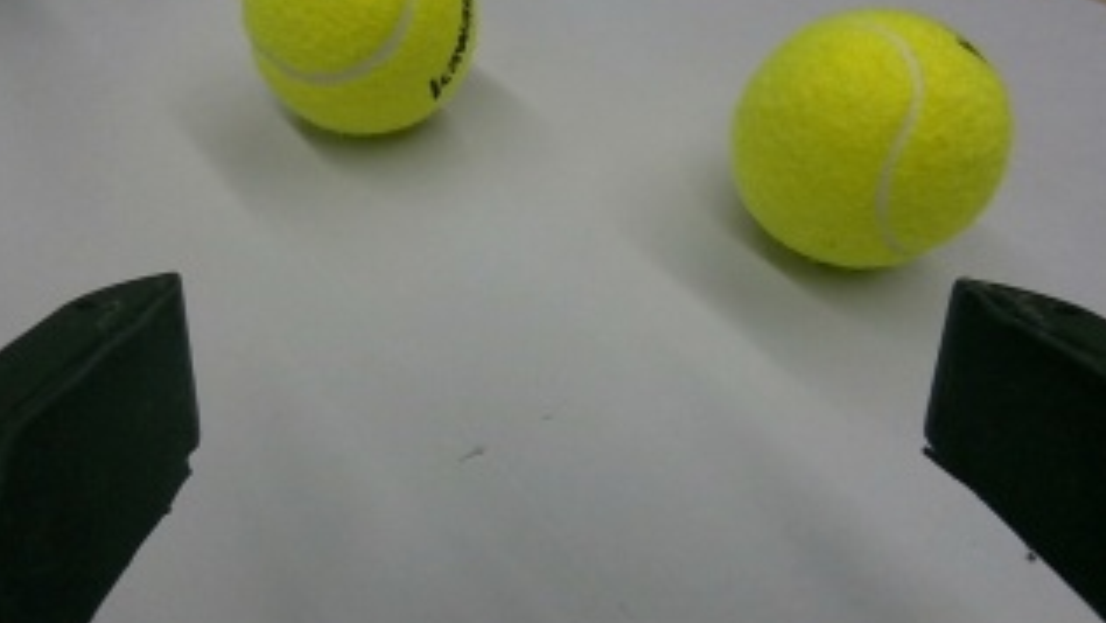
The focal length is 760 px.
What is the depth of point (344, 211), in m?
0.213
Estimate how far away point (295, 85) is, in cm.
20.4
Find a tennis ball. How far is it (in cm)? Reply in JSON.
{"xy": [869, 113], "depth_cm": 17.1}
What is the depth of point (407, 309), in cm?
19.0
